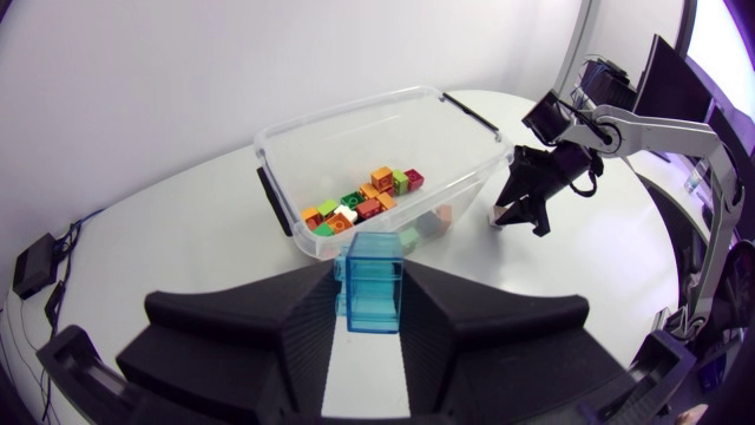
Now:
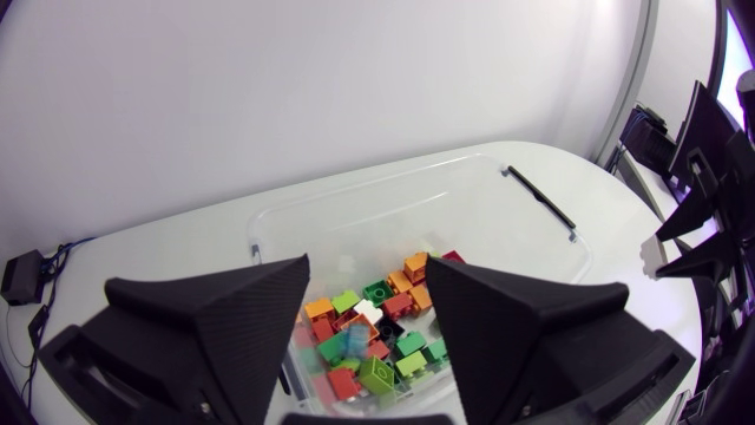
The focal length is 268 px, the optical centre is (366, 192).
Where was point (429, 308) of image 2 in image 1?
[393, 207]
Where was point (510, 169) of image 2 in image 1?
[445, 95]
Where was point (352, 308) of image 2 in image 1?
[332, 211]
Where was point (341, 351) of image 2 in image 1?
[328, 234]
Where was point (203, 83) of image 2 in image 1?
[201, 57]
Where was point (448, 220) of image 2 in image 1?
[403, 140]
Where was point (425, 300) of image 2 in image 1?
[390, 203]
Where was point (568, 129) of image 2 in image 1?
[528, 79]
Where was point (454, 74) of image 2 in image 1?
[408, 33]
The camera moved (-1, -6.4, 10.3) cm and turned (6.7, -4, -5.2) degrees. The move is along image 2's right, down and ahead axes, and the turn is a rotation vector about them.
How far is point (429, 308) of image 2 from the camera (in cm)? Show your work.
Match in image 1: (393, 207)
Lens distortion: too large to triangulate
Depth ≈ 31.1 cm
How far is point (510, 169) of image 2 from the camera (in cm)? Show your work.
Match in image 1: (445, 95)
Lens distortion: too large to triangulate
Depth ≈ 27.4 cm
